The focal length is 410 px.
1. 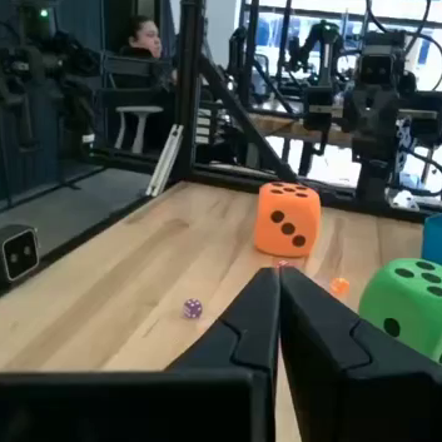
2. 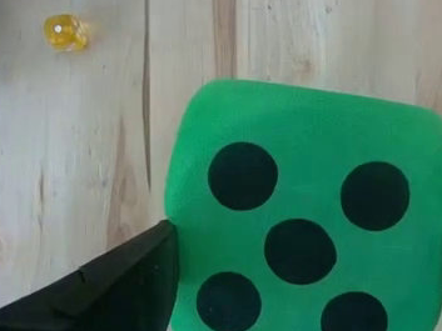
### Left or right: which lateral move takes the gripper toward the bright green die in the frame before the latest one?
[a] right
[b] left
a

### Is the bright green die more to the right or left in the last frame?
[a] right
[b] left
a

